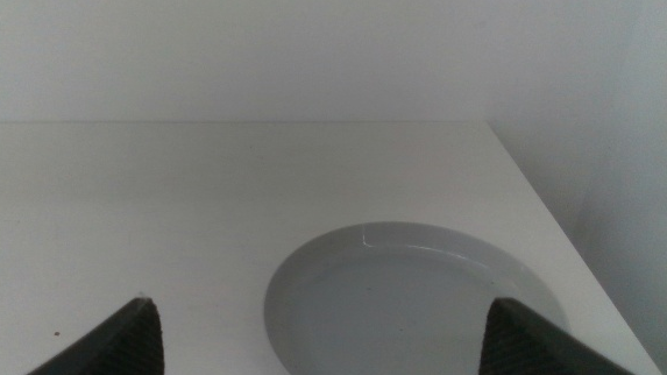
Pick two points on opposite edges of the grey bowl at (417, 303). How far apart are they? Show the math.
True span ≈ 18.9 cm
Opposite edges: (264, 315), (565, 315)
Apparent span = 565 − 264 = 301 px
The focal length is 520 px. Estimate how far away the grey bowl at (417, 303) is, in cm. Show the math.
Distance from the camera = focal length × true span / apparent span = 520 × 18.9 / 301 = 32.7 cm
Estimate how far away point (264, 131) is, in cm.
61.4
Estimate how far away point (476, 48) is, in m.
0.580
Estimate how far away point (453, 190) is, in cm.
49.1
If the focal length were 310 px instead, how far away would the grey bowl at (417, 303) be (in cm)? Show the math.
Distance from the camera = focal length × true span / apparent span = 310 × 18.9 / 301 = 19.5 cm
